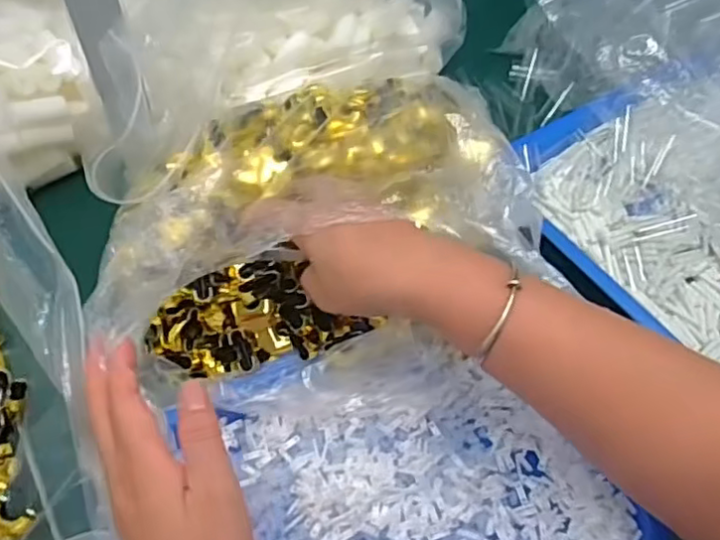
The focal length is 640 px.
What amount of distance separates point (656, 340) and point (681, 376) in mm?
24

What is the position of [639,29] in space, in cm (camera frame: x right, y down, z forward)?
(27.3, -23.6, 61.5)

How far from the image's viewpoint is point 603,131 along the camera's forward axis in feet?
1.883

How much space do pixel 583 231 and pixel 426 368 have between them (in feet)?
0.615

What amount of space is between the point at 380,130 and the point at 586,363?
260mm

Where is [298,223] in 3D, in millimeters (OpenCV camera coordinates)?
(-38, -29, 397)

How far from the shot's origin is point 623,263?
0.508 m

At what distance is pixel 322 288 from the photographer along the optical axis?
1.289 feet

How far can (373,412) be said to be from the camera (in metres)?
0.435

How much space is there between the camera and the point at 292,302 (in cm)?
44.1

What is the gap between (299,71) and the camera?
22.25 inches

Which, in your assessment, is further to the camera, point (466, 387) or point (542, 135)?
point (542, 135)

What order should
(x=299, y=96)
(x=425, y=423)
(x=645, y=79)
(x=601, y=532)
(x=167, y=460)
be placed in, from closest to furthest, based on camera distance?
(x=167, y=460)
(x=601, y=532)
(x=425, y=423)
(x=299, y=96)
(x=645, y=79)

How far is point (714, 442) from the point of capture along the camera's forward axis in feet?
0.972

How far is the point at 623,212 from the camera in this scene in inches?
21.36

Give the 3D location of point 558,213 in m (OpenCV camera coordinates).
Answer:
(0.168, -0.048, 0.538)

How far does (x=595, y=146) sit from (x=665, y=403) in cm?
32.5

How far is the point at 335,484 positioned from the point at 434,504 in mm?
63

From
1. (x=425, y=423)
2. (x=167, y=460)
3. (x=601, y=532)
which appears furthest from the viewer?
(x=425, y=423)

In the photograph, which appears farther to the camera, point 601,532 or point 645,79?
point 645,79

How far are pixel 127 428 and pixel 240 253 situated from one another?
0.119m

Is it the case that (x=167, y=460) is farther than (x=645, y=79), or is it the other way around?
(x=645, y=79)

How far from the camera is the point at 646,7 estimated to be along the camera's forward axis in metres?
0.627
